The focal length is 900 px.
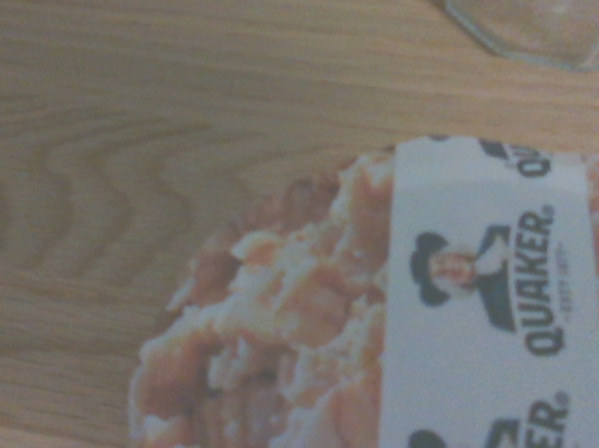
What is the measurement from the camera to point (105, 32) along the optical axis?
11.06 inches

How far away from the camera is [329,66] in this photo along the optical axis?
0.912ft

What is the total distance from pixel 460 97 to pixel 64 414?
14.5 cm

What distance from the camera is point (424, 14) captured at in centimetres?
28.7

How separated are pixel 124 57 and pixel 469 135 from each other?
108 millimetres

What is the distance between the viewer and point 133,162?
0.263 metres

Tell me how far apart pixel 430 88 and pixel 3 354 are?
0.476 feet

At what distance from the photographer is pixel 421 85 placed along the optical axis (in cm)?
27.6

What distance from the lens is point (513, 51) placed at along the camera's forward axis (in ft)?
0.920

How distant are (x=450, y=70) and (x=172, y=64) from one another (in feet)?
0.280

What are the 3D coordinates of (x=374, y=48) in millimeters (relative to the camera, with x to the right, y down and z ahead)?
(23, -55, 281)

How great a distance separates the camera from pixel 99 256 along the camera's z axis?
250 millimetres

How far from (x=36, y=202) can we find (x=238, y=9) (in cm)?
8.9

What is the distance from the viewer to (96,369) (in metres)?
0.238

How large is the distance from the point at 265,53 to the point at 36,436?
13.0cm

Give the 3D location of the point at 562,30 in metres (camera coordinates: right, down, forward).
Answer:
(0.078, -0.058, 0.274)

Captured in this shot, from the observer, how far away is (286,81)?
0.276 meters

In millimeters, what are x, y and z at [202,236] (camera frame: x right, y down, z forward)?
(-27, 4, 254)
